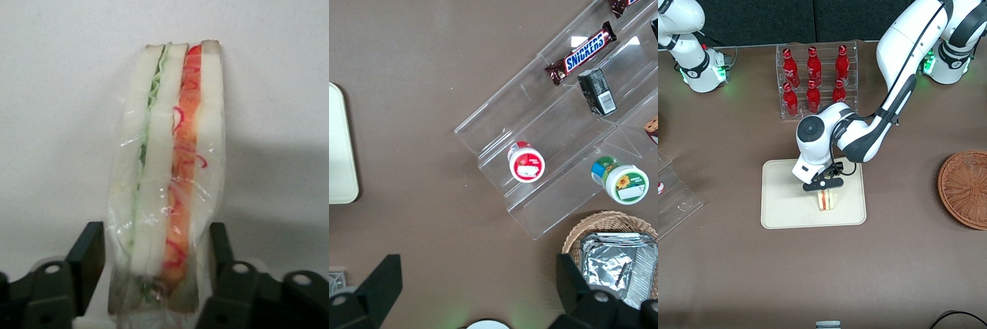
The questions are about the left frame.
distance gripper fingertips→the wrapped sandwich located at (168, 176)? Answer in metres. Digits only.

0.037

